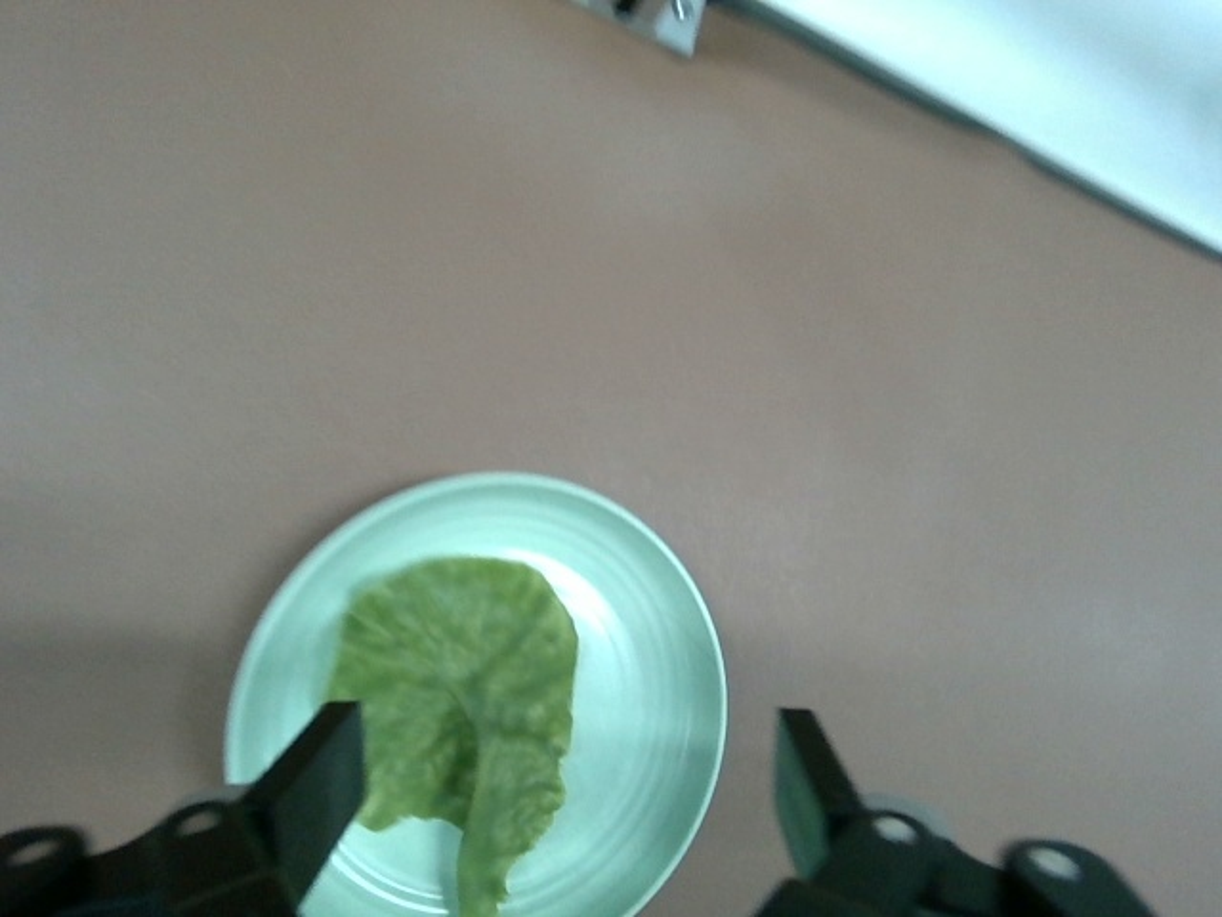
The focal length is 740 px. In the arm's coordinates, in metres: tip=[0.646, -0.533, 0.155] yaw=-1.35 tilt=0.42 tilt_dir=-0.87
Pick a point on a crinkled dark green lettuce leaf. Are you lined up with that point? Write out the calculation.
Crinkled dark green lettuce leaf: at (455, 660)
Spot straight below the gripper: (460, 656)
Offset right in the picture ~ -0.002 m
Offset up in the picture ~ -0.002 m
Picture right, in the arm's axes = (cos(yaw), sin(yaw)) = (cos(-1.35), sin(-1.35)) = (0.219, -0.976)
Picture up, in the arm's axes = (-sin(yaw), cos(yaw)) = (0.976, 0.219)
Move = offset right * picture right + offset up * picture up = -0.002 * (0.219, -0.976) + (-0.002) * (0.976, 0.219) = (-0.002, 0.002) m
Target = tip + move = (0.646, -0.533) + (-0.002, 0.002) = (0.644, -0.531) m
Length of the move = sqrt((-0.002)**2 + 0.002**2) = 0.003 m
Lined up (within 0.02 m)? 0.003 < 0.02, so yes
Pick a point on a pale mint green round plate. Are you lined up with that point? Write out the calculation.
Pale mint green round plate: at (642, 763)
Spot straight below the gripper: (460, 656)
Offset right in the picture ~ 0.080 m
Offset up in the picture ~ -0.052 m
Picture right, in the arm's axes = (cos(yaw), sin(yaw)) = (cos(-1.35), sin(-1.35)) = (0.219, -0.976)
Picture up, in the arm's axes = (-sin(yaw), cos(yaw)) = (0.976, 0.219)
Move = offset right * picture right + offset up * picture up = 0.080 * (0.219, -0.976) + (-0.052) * (0.976, 0.219) = (-0.033, -0.089) m
Target = tip + move = (0.646, -0.533) + (-0.033, -0.089) = (0.613, -0.622) m
Length of the move = sqrt((-0.033)**2 + (-0.089)**2) = 0.095 m
Lined up (within 0.02 m)? 0.095 >= 0.02, so no
